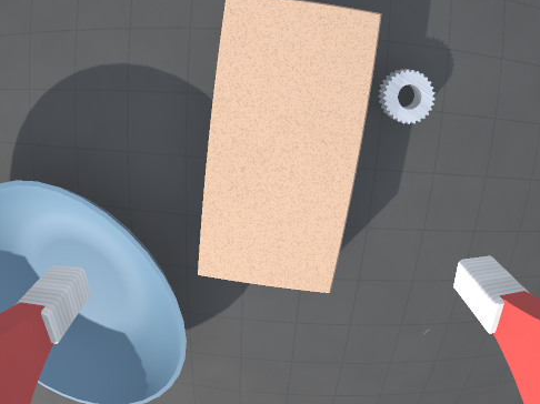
Which way should I jog the tool to line it up with the gear, left or right? right
I'm aiming for the bowl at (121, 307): left or right from here? left
Are my finger tips less than 200 millimetres off from the box at (285, 139)? Return a boolean. True
In the end effector's frame, what is the left/right and up/down move toward the spot at pixel (227, 155)? Report lengths in mm. No need to be exact. Just the number. Use signs: + is right and down. [-20, -8]
to reach the spot at pixel (385, 382) the gripper should move how much each direction in its frame
Report lengths in mm. No need to be exact. Just the number. Count right and down and forward as positive. [+86, +174, +125]
Along the direction of approach, how far does the bowl lie ahead of the tips? Report lengths in mm. No need to be exact. Just the number. 133
In the approach direction, what's the distance between the fingertips and the gear? Report lengths in mm. No need to be exact. Just the number. 119
